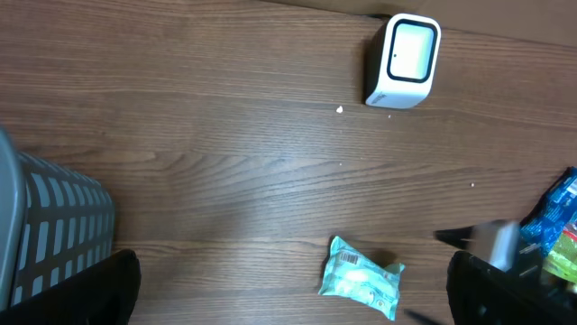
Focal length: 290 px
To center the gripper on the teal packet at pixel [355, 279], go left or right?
Going by the photo, right.
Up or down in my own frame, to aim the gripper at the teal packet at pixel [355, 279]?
Move the gripper down.
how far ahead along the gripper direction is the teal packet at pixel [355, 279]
9.3 in or so.
